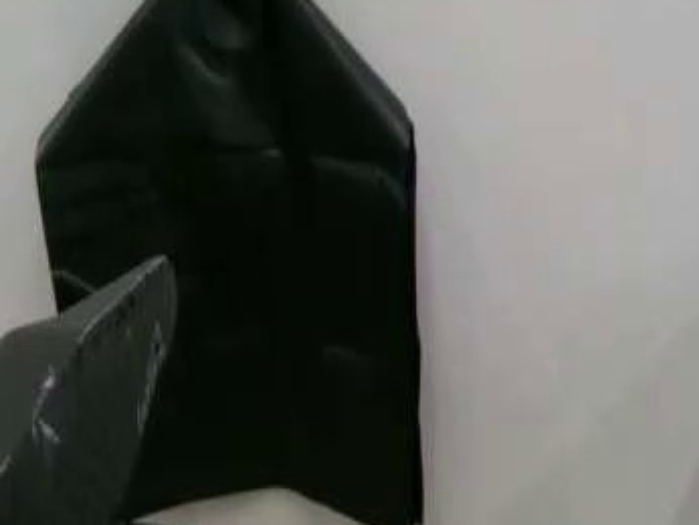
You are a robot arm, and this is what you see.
[request] Depth reading at the surface at (510, 473)?
[reply] 22.9in
[request] Measure the straight-line distance from the surface at (241, 418) to the surface at (510, 473).
[reply] 9.5in
[request] which is deeper the surface at (332, 138) or the surface at (241, 418)
[reply] the surface at (241, 418)
[request] The surface at (35, 15) to the surface at (384, 390), how far?
[reply] 14.0in
[request] How far is the surface at (154, 481) from me, looking through this camera?
[reply] 22.7in
[request] Compute the norm of the vector from the surface at (568, 59) to the surface at (332, 138).
[reply] 7.5in
[request] From this vantage point, how far off is the surface at (384, 390)?
[reply] 20.2in
[request] From the camera, how far is the surface at (35, 15)?
[reply] 20.8in
